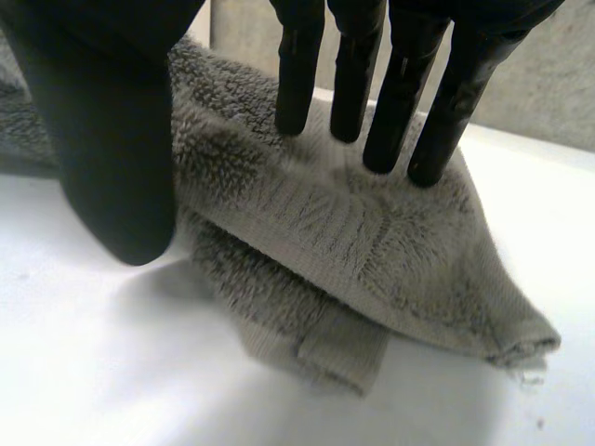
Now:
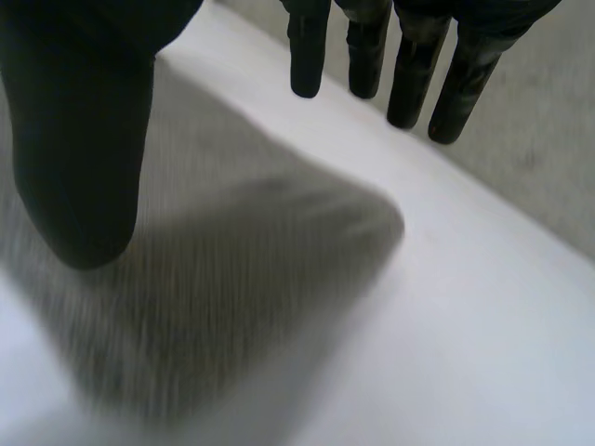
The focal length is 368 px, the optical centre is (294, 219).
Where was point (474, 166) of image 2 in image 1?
[551, 129]
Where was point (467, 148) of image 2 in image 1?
[533, 111]
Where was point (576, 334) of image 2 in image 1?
out of view
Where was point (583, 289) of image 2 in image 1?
out of view
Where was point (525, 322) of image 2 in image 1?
out of view
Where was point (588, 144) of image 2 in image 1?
out of view
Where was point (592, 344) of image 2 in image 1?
out of view
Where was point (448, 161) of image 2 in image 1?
[514, 134]
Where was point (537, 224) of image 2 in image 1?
out of view
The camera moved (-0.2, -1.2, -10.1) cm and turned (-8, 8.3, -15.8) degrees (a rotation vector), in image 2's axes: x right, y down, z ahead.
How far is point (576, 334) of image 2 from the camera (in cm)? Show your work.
Same point in image 1: out of view, so can't triangulate
Depth by eye ≈ 41.0 cm
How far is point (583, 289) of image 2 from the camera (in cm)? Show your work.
Same point in image 1: out of view, so can't triangulate
Depth by eye ≈ 48.6 cm
